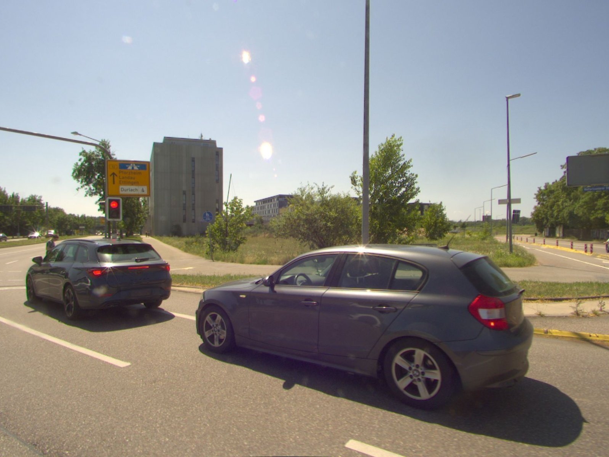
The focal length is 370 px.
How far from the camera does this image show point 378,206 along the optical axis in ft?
60.2

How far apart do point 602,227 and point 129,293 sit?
242 feet

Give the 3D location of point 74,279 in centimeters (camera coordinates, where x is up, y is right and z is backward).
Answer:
(-89, -414, -652)

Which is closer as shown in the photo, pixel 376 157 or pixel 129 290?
pixel 129 290

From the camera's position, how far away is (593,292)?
9899mm

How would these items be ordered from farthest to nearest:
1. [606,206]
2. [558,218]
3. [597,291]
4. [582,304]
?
[558,218]
[606,206]
[597,291]
[582,304]

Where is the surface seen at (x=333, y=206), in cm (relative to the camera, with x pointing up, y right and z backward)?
(106, 142, -1875)

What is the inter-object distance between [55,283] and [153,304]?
6.36 ft

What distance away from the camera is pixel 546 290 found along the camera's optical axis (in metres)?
10.2

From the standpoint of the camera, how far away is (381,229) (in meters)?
18.0

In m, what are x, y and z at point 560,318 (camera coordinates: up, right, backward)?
(-1.67, 4.93, -7.42)

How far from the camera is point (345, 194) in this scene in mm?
19491

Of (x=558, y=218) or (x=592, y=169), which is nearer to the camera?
(x=592, y=169)

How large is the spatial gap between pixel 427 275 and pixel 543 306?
6.61 metres

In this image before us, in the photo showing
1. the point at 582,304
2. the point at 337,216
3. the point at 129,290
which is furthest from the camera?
the point at 337,216

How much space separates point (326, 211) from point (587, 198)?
183 feet

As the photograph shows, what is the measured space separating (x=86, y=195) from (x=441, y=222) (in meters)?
41.1

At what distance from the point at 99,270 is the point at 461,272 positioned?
226 inches

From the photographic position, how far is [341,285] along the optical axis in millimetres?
3905

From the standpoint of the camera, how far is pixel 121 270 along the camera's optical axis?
6.46 metres

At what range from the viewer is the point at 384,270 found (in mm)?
5089

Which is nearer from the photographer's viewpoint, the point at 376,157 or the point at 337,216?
the point at 337,216

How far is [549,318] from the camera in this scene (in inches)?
292
